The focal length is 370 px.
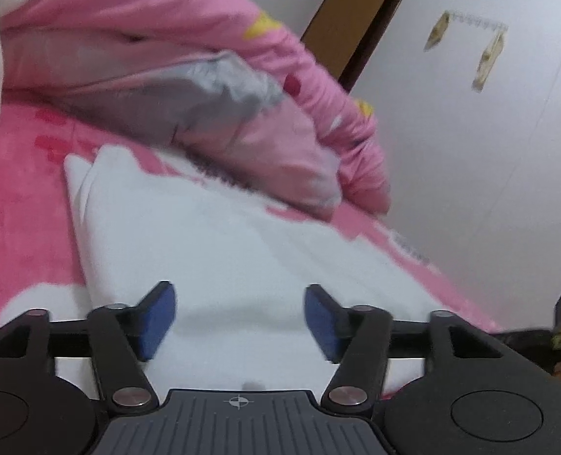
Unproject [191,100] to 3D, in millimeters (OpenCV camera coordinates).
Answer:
(-123, -178, 483)

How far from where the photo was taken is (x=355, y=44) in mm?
2266

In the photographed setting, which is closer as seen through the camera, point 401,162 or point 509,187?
point 509,187

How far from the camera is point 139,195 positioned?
0.281 metres

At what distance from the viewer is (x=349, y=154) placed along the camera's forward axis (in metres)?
0.965

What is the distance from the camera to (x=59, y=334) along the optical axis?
0.078 m

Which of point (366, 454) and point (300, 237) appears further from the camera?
point (300, 237)

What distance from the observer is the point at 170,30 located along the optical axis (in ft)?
1.388

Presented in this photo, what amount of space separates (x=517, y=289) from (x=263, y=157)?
1328 mm

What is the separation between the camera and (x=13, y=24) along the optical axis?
27.5cm

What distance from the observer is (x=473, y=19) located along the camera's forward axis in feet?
5.386

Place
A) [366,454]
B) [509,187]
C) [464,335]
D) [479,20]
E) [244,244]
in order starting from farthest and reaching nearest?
[479,20]
[509,187]
[244,244]
[464,335]
[366,454]

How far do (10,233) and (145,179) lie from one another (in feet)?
0.575

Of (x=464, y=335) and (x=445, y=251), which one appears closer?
(x=464, y=335)

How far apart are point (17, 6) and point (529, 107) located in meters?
1.873

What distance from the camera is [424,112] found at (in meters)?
1.839

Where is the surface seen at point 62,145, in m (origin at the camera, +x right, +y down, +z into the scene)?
(-0.221, -0.082, 0.319)

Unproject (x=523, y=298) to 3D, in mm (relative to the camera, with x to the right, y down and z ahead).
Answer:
(1026, 312, 1269)

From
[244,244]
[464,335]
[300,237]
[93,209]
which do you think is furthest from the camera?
[300,237]

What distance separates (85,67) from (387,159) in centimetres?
181.8

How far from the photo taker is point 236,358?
178mm

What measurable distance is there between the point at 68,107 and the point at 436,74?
1.957m

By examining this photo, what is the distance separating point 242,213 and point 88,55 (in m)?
0.274
